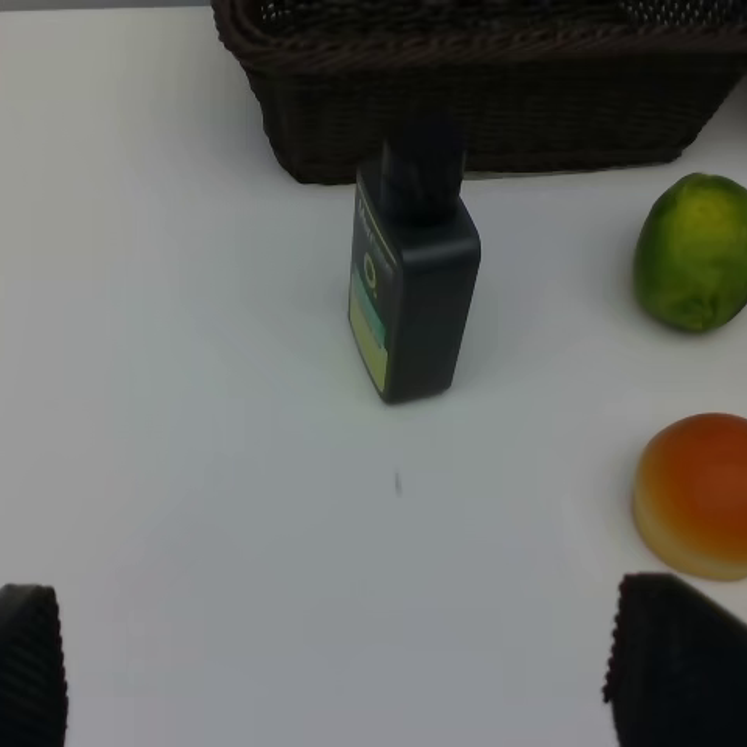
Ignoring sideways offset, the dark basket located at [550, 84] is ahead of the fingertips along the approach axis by 38.4 cm.
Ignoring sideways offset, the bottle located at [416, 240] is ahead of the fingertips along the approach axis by 24.2 cm.
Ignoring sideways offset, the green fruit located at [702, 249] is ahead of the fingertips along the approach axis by 31.2 cm.
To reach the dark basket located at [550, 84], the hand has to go right.
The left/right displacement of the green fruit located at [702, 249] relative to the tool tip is 17.3 cm right.
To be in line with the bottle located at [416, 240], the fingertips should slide 3.7 cm right.
